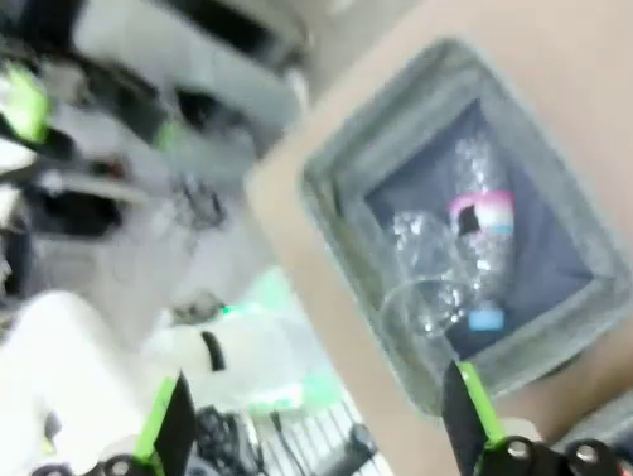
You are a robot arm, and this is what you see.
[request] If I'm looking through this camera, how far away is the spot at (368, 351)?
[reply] 496mm
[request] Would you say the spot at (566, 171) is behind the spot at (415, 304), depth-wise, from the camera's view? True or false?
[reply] False
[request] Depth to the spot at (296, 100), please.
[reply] 1617mm
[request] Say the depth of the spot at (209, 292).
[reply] 1874mm
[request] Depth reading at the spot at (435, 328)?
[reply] 446mm
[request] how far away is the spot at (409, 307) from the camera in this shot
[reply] 462mm
